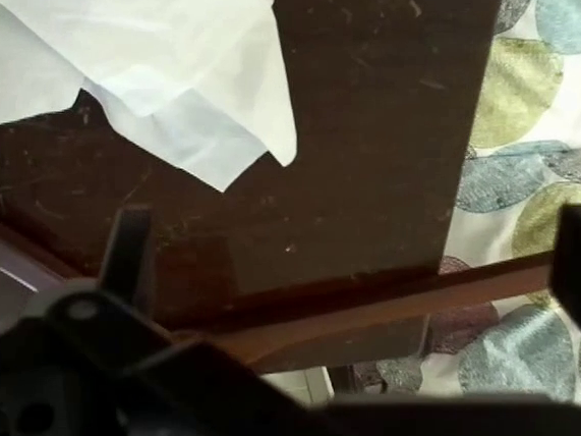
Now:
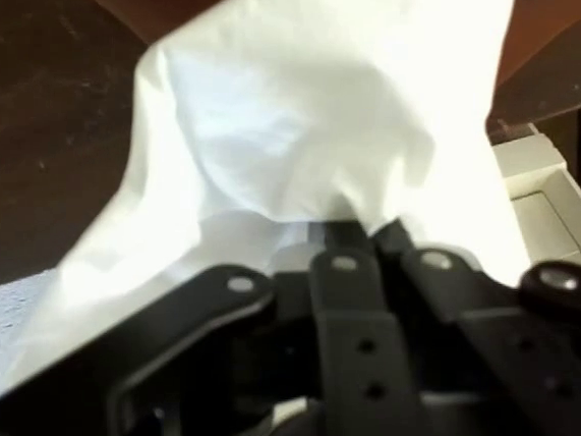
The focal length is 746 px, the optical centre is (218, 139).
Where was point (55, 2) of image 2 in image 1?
[28, 293]
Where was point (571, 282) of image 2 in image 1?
on the gripper
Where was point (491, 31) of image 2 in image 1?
hidden
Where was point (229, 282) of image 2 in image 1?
on the gripper
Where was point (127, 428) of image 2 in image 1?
on the gripper
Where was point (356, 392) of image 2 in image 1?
on the gripper
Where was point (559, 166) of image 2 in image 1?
hidden
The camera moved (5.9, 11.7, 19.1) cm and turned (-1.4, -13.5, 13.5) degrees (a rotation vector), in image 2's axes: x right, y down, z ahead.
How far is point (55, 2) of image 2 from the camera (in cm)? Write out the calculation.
Same point in image 1: (28, 293)
Lens distortion: small
Corrected for the turn = (28, 293) rotated by (1.4, 13.5, -13.5) degrees = (244, 289)
Disparity in y = 289 - 2 = 287 px
Pixels from centre = 289 - 139 = 150 px
Depth = (focal length * move down - pixels from centre * move ahead) / disparity = (746 * 11.7 - 150 * 19.1) / 287 = (8728.2 - 2865) / 287 = 5863.2 / 287 = 20.4 cm
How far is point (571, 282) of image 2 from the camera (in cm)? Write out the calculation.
Same point in image 1: it moves with the camera, so can't triangulate
Depth: about 11.8 cm
